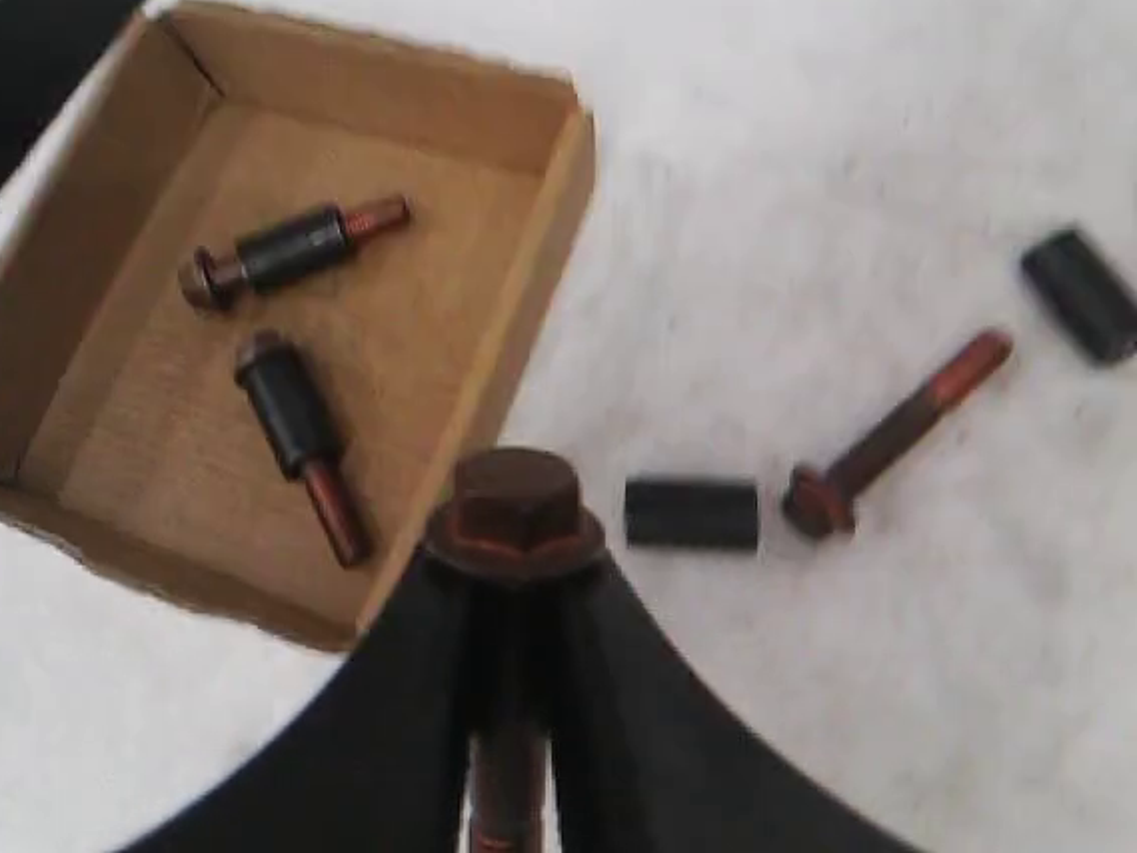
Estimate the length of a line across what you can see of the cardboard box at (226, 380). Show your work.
Actual size ≈ 17.4 cm
Endpoints: (121, 578), (407, 44)
Apparent size = √((407 - 121)² + (578 - 44)²) = 606 px
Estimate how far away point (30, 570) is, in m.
0.302
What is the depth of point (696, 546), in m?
0.259
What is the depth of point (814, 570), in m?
0.264
